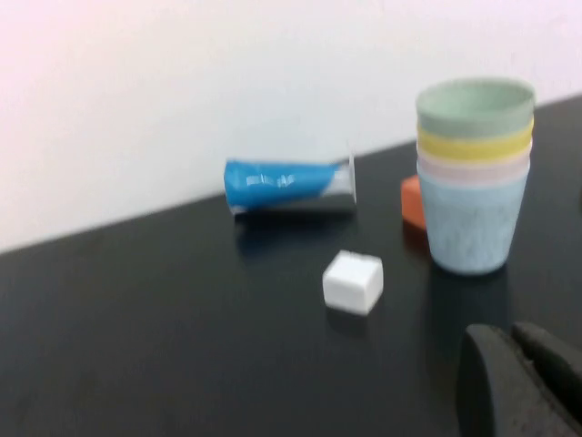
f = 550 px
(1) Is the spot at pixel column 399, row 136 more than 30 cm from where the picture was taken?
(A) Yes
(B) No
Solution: A
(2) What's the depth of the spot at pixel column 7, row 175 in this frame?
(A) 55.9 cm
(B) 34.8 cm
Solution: A
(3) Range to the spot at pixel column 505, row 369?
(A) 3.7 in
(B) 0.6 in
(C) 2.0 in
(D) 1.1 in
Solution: A
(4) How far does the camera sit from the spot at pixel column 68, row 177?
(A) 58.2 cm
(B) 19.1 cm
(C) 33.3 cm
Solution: A
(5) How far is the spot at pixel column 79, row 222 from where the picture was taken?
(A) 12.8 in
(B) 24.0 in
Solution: B
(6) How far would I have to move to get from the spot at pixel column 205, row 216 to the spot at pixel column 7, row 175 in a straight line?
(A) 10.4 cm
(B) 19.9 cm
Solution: B
